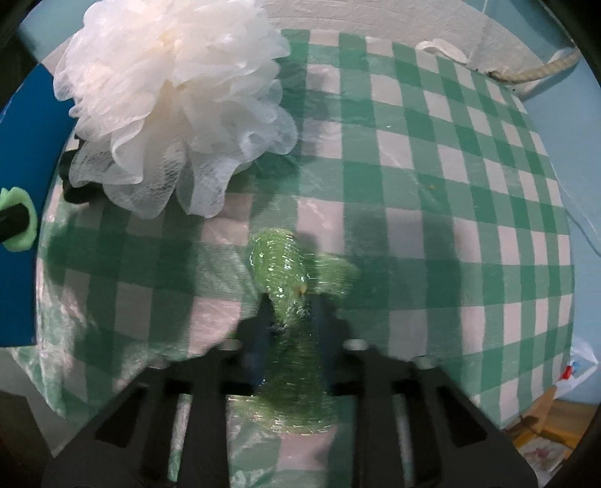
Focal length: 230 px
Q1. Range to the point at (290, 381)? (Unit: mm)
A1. 96mm

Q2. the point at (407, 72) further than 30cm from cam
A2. No

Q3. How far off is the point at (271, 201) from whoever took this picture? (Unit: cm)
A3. 12.8cm

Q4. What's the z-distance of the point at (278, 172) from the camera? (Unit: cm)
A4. 13.3cm

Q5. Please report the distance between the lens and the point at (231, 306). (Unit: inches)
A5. 4.5in

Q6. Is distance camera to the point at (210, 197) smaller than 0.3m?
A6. Yes

